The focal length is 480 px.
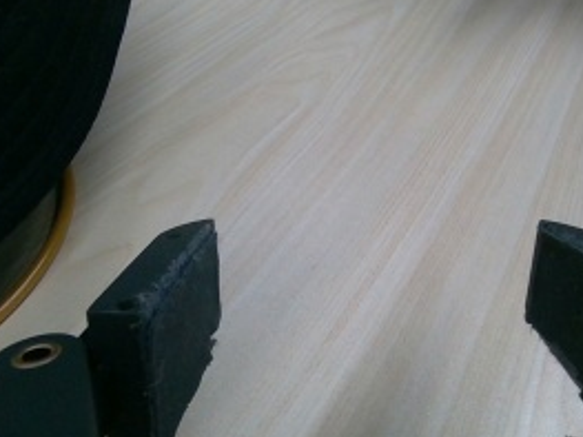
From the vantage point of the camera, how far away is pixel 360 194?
20.8 cm

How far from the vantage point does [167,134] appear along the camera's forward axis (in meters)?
0.235

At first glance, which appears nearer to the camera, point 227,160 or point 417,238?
point 417,238

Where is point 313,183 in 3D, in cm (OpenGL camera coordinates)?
(1.0, 1.6, -21.3)

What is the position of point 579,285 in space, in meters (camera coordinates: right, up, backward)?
(0.050, -0.012, -0.080)

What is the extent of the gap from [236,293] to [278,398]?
4.2 centimetres

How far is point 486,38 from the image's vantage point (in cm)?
29.6

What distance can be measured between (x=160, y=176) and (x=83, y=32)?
0.222 ft

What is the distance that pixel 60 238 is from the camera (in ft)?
0.631

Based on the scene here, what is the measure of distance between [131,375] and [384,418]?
99 mm

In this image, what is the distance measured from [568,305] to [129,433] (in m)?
0.076

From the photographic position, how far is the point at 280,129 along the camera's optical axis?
0.237 meters

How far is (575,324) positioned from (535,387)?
0.084m

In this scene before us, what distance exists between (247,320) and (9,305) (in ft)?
0.266

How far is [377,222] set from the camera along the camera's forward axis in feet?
0.649

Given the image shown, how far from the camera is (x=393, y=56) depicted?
281 mm

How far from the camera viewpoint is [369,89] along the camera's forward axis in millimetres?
259

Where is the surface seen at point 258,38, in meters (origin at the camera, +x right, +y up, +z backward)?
(-0.019, 0.108, -0.293)

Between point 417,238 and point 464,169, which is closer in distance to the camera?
point 417,238

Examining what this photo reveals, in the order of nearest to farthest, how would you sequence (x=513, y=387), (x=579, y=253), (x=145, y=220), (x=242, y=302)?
(x=579, y=253) < (x=513, y=387) < (x=242, y=302) < (x=145, y=220)

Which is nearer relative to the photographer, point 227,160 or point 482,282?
point 482,282

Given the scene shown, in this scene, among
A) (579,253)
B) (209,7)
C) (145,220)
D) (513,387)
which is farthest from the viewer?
(209,7)

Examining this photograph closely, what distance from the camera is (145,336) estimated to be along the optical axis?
0.229ft
